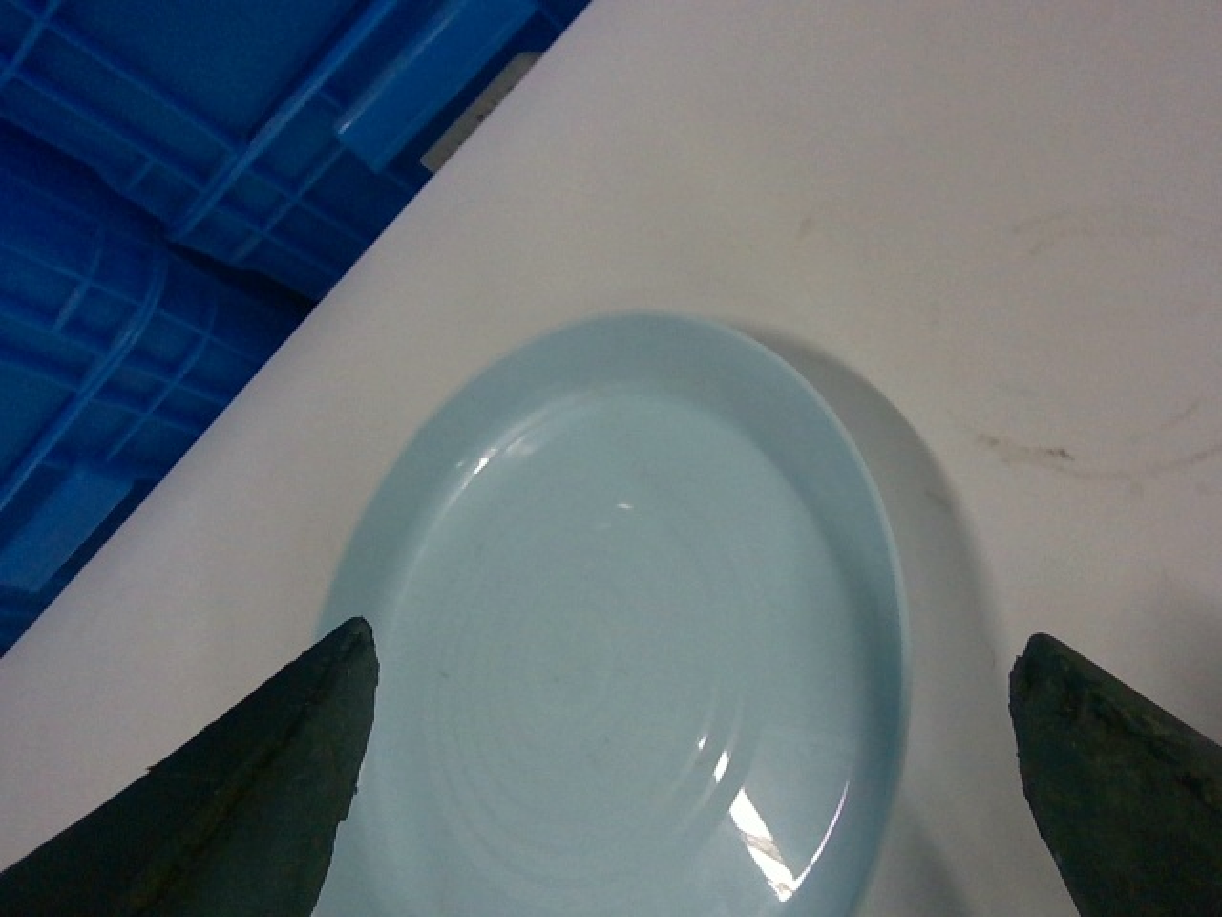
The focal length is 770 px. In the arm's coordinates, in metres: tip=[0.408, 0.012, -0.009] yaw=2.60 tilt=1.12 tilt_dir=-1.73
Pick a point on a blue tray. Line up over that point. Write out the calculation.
Blue tray: pixel (611, 650)
Where the gripper would land: (873, 713)
Offset right in the picture ~ -0.065 m
Offset up in the picture ~ 0.021 m
Picture right, in the arm's axes = (cos(yaw), sin(yaw)) = (cos(2.60), sin(2.60)) = (-0.857, 0.516)
Picture up, in the arm's axes = (-sin(yaw), cos(yaw)) = (-0.516, -0.857)
Move = offset right * picture right + offset up * picture up = -0.065 * (-0.857, 0.516) + 0.021 * (-0.516, -0.857) = (0.045, -0.052) m
Goal = tip + move = (0.408, 0.012) + (0.045, -0.052) = (0.453, -0.040) m
Length of the move = sqrt(0.045**2 + (-0.052)**2) = 0.069 m
Lined up to begin with (within 0.02 m)? 0.069 >= 0.02, so no
